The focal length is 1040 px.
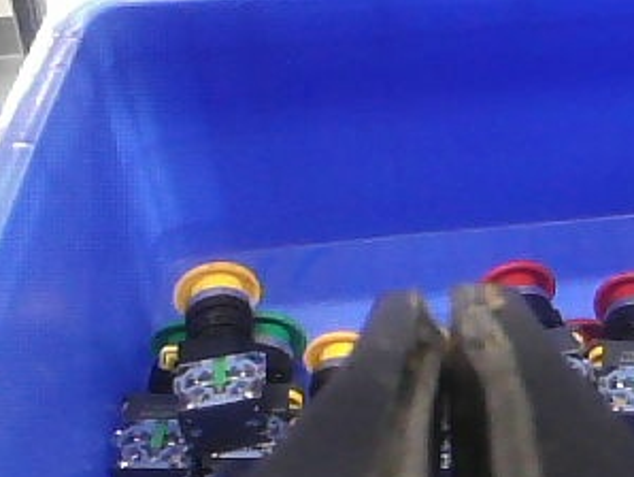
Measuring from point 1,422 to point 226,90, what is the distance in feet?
0.691

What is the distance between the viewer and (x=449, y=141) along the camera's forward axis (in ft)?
1.736

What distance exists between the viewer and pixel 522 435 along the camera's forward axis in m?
0.082

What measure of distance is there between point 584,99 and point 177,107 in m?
0.202

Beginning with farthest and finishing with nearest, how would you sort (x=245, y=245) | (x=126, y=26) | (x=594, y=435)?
(x=245, y=245) → (x=126, y=26) → (x=594, y=435)

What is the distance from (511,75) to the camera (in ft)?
1.650

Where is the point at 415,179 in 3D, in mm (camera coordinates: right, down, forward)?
(51, -30, 546)

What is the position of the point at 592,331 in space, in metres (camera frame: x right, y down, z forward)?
(0.121, 0.041, 0.456)

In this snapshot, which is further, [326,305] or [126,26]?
[326,305]

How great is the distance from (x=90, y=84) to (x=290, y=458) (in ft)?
1.346

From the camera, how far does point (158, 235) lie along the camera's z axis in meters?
0.555

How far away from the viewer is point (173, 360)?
461 millimetres

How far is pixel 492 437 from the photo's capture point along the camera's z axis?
0.281 ft

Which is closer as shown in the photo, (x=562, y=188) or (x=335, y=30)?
(x=335, y=30)

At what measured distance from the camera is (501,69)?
1.641ft

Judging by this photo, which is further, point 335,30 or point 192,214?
point 192,214

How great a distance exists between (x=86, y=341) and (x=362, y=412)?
1.202 feet

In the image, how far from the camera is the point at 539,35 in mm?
488

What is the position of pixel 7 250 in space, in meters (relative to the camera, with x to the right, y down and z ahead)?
(-0.102, 0.003, 0.368)

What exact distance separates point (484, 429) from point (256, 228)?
18.90 inches

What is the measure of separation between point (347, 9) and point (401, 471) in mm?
417

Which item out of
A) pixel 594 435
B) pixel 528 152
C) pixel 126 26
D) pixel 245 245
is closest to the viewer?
pixel 594 435

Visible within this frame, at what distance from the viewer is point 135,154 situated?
1.706 feet
